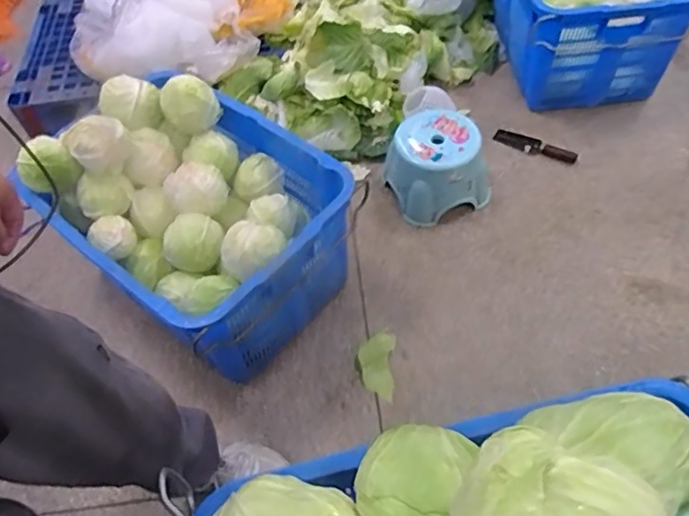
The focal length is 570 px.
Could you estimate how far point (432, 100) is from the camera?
1.624 metres

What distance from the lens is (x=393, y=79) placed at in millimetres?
1673

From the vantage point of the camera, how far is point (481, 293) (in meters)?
1.392

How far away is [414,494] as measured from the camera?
1.899 ft

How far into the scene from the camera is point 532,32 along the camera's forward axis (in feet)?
4.919

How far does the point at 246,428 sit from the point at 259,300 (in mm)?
308

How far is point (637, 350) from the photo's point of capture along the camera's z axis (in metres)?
1.255

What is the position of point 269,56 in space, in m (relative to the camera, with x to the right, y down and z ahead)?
(-0.226, -0.613, 1.733)

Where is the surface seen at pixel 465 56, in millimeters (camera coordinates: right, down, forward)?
(388, -649, 1825)

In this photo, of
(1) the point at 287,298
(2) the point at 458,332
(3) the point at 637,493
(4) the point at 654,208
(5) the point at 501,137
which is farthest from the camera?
(5) the point at 501,137

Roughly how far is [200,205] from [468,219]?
2.310ft

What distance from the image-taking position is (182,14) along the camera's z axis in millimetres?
1635

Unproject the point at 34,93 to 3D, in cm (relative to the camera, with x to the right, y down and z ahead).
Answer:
(-92.7, -49.2, 171.9)

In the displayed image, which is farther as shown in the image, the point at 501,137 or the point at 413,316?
the point at 501,137

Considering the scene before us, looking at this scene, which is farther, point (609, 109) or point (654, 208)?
point (609, 109)

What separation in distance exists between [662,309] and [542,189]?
0.439m

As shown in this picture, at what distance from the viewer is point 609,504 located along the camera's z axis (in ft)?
1.430

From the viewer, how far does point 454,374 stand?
1.285 metres

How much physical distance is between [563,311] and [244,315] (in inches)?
28.64

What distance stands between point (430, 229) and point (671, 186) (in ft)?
2.233

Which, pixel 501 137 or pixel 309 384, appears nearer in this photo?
pixel 309 384

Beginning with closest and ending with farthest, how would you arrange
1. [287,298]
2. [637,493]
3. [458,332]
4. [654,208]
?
[637,493]
[287,298]
[458,332]
[654,208]

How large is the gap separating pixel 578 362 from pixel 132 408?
0.941 meters
